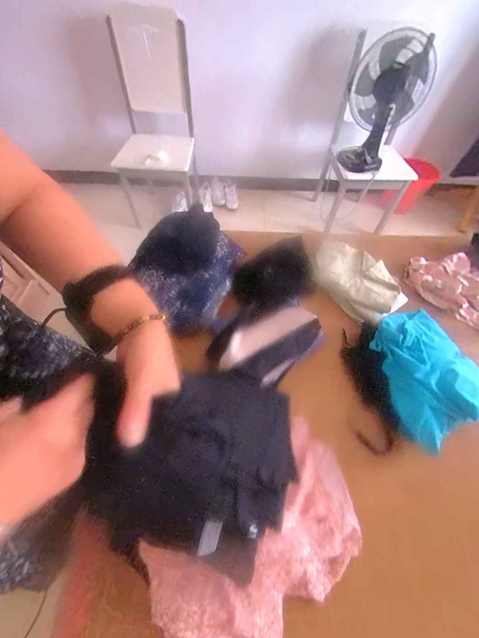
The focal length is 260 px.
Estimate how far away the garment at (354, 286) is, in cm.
77.2
